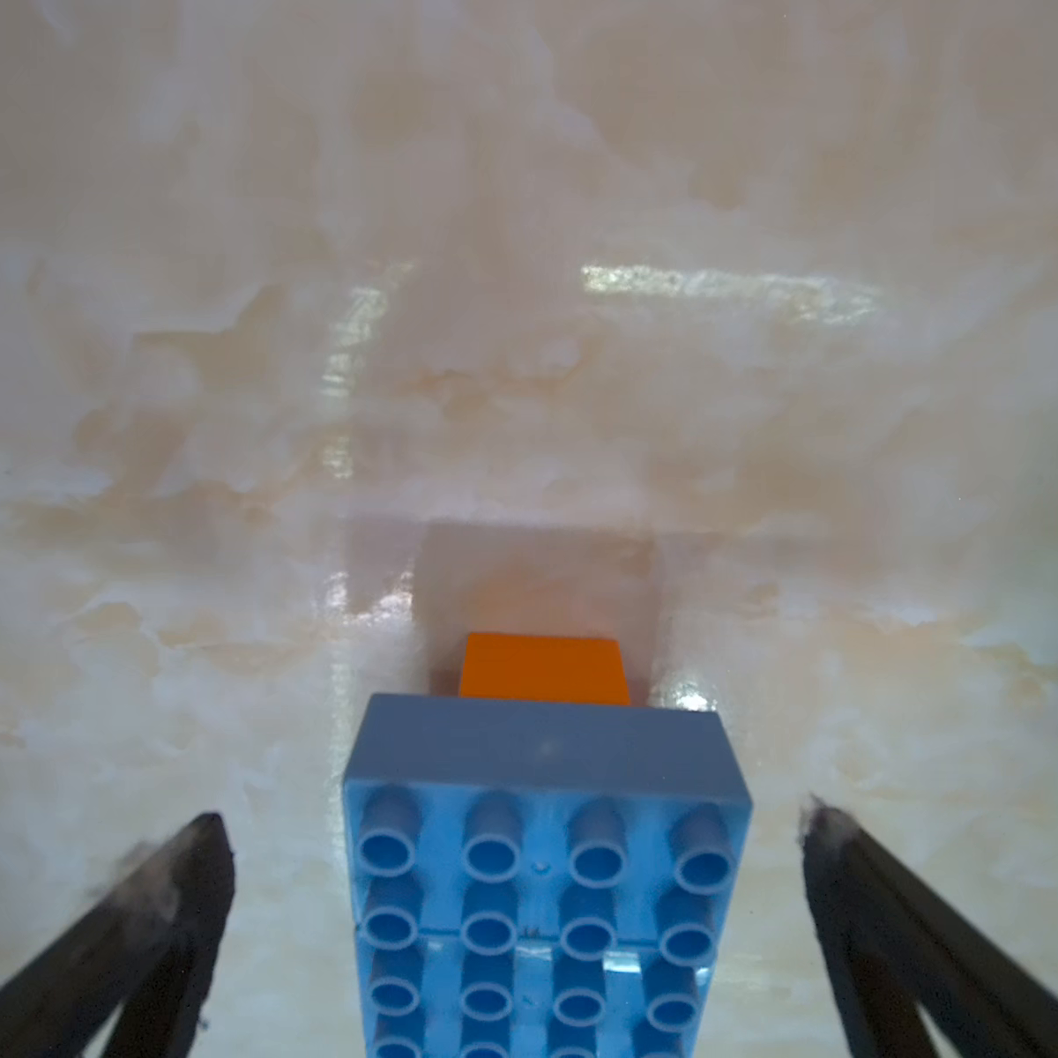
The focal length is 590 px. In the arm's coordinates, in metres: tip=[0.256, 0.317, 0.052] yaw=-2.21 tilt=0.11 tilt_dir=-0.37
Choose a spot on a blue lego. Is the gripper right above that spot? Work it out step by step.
Blue lego: pixel (540, 879)
Where the gripper would land: (506, 859)
Offset right in the picture ≈ 0.005 m
Offset up in the picture ≈ 0.001 m
Picture right, in the arm's axes = (cos(yaw), sin(yaw)) = (cos(-2.21), sin(-2.21)) = (-0.597, -0.803)
Picture up, in the arm's axes = (-sin(yaw), cos(yaw)) = (0.803, -0.597)
Move = offset right * picture right + offset up * picture up = 0.005 * (-0.597, -0.803) + 0.001 * (0.803, -0.597) = (-0.002, -0.005) m
New position = tip + move = (0.256, 0.317) + (-0.002, -0.005) = (0.254, 0.312) m
Distance to move = sqrt((-0.002)^2 + (-0.005)^2) = 0.005 m
Lined up (within 0.02 m)? 0.005 < 0.02, so yes
